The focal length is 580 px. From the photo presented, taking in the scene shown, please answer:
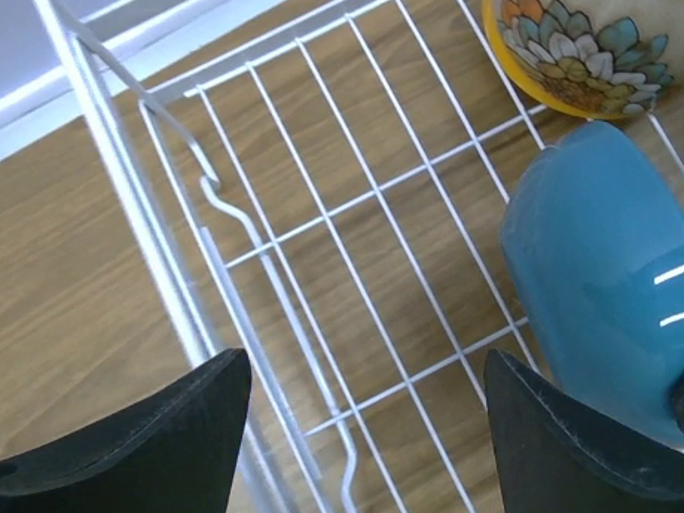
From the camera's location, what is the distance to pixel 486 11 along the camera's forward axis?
267 mm

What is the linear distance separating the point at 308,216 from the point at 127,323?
0.372 ft

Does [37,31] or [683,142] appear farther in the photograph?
[37,31]

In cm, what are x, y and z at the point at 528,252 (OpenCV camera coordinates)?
(5.8, -0.1, 17.8)

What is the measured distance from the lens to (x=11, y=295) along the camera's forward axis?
0.331 metres

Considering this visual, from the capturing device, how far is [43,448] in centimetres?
8.9

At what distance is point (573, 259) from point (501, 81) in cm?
19.3

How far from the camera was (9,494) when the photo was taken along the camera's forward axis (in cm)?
6.2

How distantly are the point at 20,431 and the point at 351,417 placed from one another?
17.7 cm

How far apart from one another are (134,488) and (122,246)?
0.863ft

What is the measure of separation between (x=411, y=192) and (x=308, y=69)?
0.093 m

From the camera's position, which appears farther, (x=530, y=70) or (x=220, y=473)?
(x=530, y=70)

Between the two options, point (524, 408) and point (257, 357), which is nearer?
point (524, 408)

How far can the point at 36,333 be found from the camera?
0.326 meters

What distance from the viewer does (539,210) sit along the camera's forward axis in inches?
6.90

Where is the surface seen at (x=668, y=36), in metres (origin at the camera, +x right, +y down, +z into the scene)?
(0.119, -0.081, 0.207)

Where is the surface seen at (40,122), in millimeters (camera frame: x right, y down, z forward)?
(-175, -77, 357)

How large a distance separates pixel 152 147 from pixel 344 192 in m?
0.112

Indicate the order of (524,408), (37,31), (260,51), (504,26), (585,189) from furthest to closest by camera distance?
(37,31) → (260,51) → (504,26) → (585,189) → (524,408)

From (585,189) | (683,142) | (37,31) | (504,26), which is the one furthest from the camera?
(37,31)

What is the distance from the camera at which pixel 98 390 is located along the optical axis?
1.037ft

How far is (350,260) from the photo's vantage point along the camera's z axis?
0.300 m

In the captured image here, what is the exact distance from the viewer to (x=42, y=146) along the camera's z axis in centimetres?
34.7
